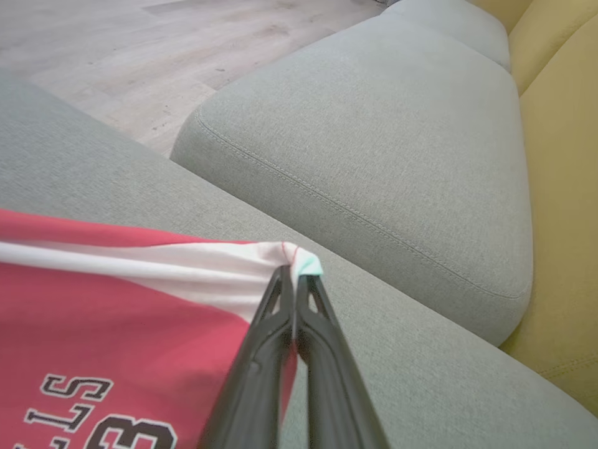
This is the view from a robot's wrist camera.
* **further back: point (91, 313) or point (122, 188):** point (122, 188)
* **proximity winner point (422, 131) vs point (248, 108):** point (248, 108)
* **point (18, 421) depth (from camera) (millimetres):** 113
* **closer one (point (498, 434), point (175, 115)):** point (498, 434)
